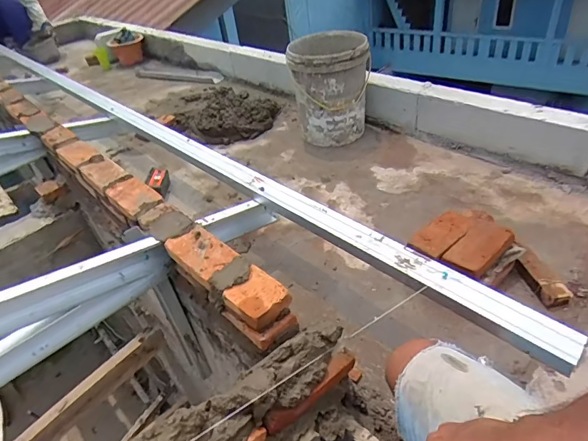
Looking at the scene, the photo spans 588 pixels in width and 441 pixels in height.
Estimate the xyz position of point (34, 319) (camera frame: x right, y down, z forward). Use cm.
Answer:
(-51.5, 19.6, 82.1)

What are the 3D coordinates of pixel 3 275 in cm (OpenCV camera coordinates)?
(-103.9, 19.8, 147.8)

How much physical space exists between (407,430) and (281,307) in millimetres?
279

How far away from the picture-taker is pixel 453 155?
4.738 feet

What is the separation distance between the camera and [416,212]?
1328mm

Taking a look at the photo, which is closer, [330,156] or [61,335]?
[61,335]

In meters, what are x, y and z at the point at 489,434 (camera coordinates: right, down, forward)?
(0.155, 0.170, 0.328)

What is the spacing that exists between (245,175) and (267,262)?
25.8 cm

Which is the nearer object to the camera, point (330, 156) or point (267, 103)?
point (330, 156)

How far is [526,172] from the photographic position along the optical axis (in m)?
1.324

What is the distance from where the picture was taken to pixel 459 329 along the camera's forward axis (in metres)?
0.938

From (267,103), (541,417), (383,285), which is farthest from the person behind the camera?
(267,103)

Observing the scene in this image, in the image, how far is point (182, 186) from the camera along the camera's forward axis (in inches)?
59.05

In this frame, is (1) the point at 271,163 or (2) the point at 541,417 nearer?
(2) the point at 541,417

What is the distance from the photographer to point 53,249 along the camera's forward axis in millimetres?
1559

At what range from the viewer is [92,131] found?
80.93 inches

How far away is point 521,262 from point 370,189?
52.3 cm

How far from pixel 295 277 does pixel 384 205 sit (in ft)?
1.339

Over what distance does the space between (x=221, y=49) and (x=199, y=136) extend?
809 mm

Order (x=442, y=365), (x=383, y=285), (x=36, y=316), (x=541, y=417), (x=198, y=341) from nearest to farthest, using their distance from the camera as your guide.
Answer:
(x=541, y=417) → (x=442, y=365) → (x=36, y=316) → (x=383, y=285) → (x=198, y=341)

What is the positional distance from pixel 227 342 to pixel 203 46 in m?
2.029

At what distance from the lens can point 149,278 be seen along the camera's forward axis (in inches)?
37.65

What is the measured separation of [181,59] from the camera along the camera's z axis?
2645mm
